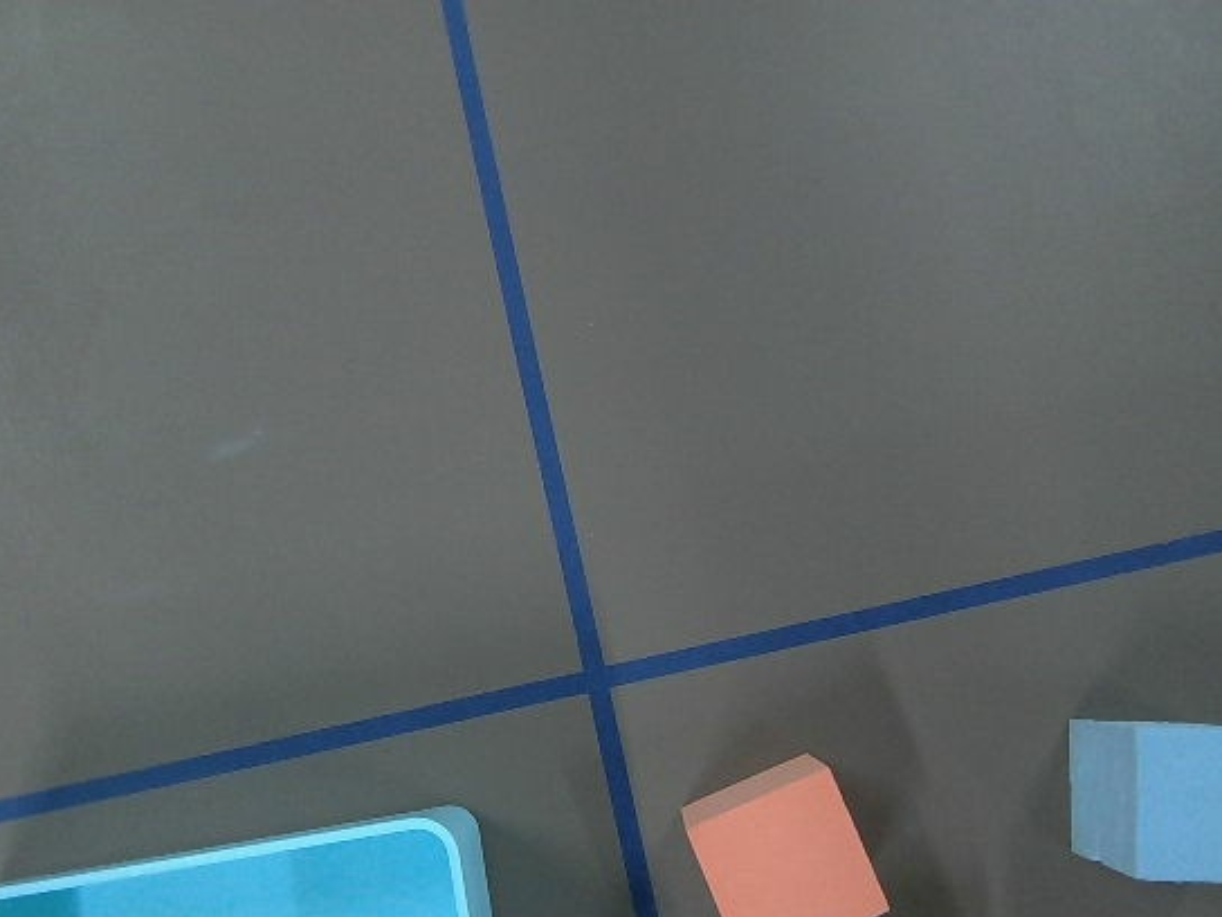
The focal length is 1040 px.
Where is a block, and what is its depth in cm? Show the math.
Position in the image: (776, 843)
Edges: (712, 891), (854, 830)
Size in pixels = √((854 - 712)² + (891 - 830)²) = 155 px
Physical size ≈ 6.1 cm
Depth = focal length · physical size / size in pixels = 1040 · 6.1 / 155 = 40.9 cm
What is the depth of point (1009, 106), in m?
0.502
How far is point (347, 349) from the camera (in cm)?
49.1
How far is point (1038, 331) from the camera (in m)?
0.491
